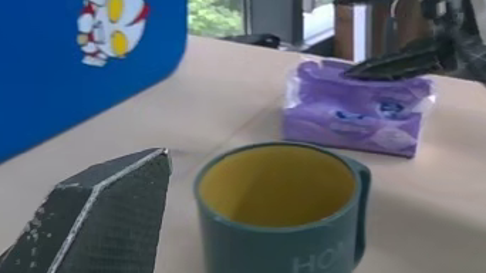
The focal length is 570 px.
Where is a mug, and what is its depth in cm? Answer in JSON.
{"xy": [280, 252], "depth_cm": 23.5}
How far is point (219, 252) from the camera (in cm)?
24.4
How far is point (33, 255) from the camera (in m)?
0.06
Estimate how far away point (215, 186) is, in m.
0.27
